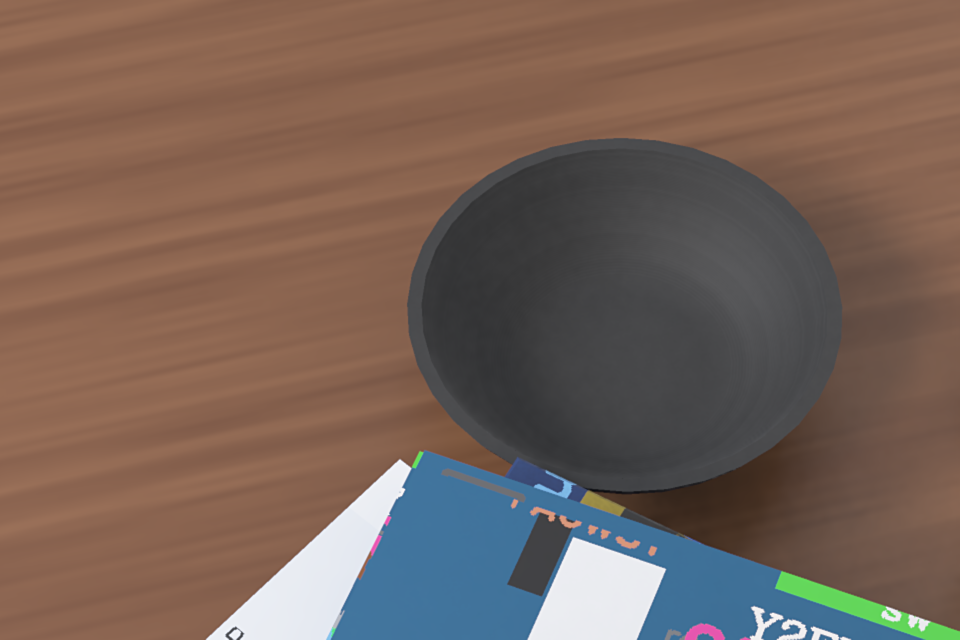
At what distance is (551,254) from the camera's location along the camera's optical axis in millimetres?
527

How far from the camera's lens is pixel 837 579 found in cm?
48.7

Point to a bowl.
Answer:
(625, 314)

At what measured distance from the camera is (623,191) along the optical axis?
526mm

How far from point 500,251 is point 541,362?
1.04 inches

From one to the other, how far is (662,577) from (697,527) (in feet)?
0.249

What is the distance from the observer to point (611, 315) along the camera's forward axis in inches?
20.53

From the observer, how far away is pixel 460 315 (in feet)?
1.678

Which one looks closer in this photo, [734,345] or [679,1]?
[734,345]

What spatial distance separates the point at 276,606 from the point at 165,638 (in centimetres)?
5.5

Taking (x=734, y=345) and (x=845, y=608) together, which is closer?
(x=845, y=608)

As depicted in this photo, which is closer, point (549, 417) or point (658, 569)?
point (658, 569)

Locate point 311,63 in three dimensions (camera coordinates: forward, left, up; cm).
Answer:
(57.1, 4.0, 6.1)

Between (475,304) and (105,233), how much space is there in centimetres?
8.9

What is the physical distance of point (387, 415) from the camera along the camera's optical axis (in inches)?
20.17

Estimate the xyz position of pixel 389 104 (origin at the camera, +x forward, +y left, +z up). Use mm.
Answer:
(563, 21, 51)

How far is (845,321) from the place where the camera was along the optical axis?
0.524 m

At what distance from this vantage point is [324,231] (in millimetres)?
541
